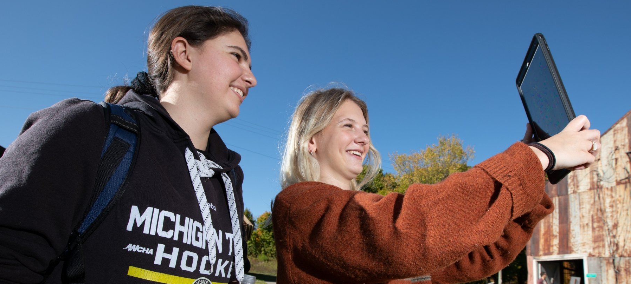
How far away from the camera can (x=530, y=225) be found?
205cm

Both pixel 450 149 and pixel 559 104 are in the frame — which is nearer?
pixel 559 104

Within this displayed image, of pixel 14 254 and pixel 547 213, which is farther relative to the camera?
pixel 547 213

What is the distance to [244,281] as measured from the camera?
206 cm

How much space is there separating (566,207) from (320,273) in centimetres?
2066

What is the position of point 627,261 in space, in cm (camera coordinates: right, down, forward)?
(1175, 450, 1603)

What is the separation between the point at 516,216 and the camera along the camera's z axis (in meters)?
1.33

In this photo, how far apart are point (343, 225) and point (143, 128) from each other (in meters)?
0.86

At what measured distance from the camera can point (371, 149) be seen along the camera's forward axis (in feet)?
8.77

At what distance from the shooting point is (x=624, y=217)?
16.4m

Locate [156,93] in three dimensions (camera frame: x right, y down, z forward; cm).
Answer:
(-76, -23, 218)

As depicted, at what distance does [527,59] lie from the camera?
182cm

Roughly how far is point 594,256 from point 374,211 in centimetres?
1998

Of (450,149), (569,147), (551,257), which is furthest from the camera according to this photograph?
(450,149)

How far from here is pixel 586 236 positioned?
17.8 m

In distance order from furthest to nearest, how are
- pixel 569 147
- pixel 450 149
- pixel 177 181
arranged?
pixel 450 149 → pixel 177 181 → pixel 569 147

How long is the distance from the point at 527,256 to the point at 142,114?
22.6 m

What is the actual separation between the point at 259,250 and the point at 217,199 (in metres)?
44.8

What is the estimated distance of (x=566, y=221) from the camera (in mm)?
18834

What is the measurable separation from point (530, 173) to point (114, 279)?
135cm

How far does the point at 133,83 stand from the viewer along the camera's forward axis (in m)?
2.14

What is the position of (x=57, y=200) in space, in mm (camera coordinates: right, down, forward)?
(-737, 168, 1316)
